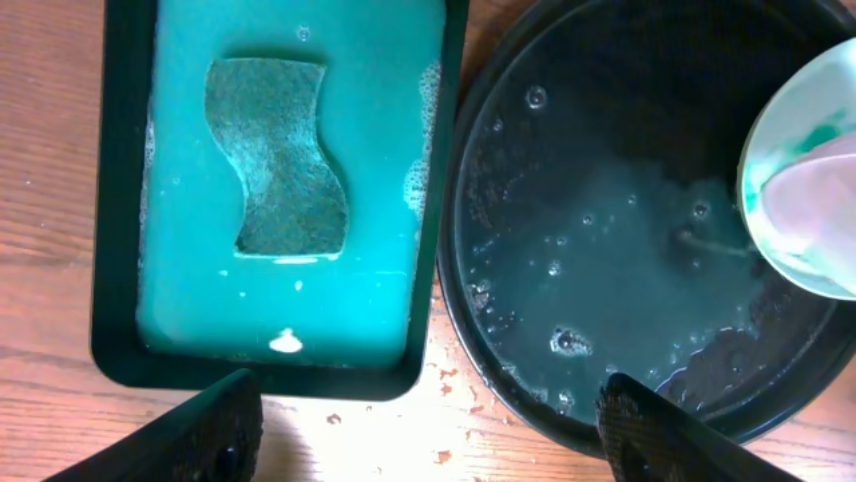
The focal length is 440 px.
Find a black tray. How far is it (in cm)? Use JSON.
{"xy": [603, 268], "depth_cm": 31.5}
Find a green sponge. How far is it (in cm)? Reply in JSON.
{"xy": [278, 158], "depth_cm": 26.1}
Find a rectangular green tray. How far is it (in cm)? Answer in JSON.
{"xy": [375, 201], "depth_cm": 28.3}
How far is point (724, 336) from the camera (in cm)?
33.5
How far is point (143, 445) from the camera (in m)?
0.063
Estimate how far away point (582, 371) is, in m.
0.324
